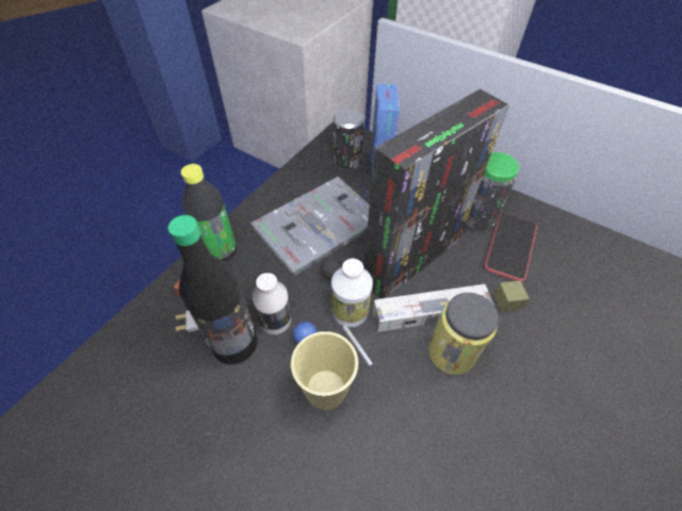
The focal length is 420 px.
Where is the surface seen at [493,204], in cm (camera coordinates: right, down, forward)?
(29.0, -9.6, 79.2)

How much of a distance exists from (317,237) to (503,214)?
1.295 feet

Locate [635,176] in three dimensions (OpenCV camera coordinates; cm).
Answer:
(68.4, -18.4, 96.8)

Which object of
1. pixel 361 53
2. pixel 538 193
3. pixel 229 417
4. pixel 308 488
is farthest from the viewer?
pixel 361 53

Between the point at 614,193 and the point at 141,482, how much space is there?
1146 mm

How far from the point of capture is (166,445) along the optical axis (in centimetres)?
60.4

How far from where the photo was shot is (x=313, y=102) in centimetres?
176.4

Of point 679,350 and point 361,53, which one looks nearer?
point 679,350

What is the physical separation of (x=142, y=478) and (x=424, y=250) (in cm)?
55.3

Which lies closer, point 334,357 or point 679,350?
point 334,357

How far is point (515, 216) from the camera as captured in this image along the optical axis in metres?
0.872

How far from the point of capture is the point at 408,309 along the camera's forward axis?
70.1 centimetres

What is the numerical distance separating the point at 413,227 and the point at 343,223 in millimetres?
237

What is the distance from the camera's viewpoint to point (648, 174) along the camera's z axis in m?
0.949

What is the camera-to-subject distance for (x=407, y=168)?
509 millimetres

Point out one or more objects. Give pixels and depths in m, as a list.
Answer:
- box (427,187): 0.583 m
- can (347,138): 0.891 m
- cup (324,368): 0.665 m
- jar (463,332): 0.569 m

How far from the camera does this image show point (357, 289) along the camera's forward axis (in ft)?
2.112

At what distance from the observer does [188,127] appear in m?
2.029
